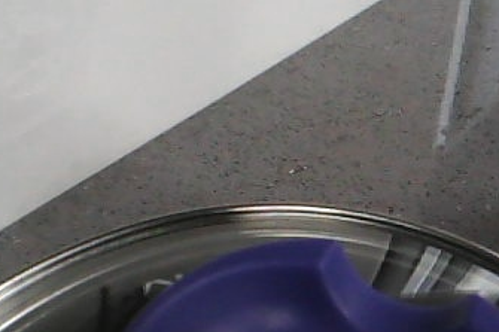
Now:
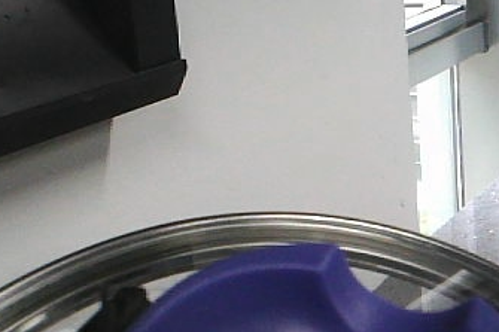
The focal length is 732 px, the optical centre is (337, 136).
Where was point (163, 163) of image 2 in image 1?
out of view
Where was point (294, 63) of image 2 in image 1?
out of view
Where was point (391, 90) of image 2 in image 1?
out of view
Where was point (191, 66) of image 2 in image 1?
out of view
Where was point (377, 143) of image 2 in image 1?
out of view
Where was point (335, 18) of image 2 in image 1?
out of view
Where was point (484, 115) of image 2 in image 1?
out of view
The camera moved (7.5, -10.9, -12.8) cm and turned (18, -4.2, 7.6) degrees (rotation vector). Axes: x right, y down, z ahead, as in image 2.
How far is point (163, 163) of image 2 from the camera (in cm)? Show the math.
In image 1: out of view, so can't triangulate
Estimated depth ≈ 53.4 cm
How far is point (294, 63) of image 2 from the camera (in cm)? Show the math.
In image 1: out of view, so can't triangulate
Estimated depth ≈ 64.2 cm
